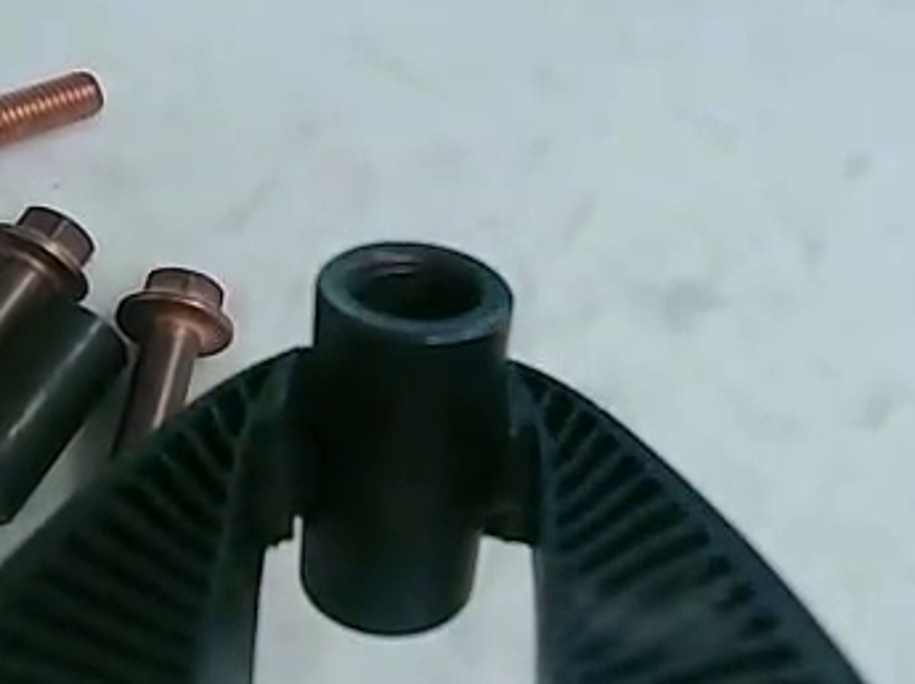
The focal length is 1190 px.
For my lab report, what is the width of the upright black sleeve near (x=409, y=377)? 2.3 cm.
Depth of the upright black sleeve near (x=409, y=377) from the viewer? 11.9 cm.
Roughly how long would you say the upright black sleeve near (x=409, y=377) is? 4.3 cm.
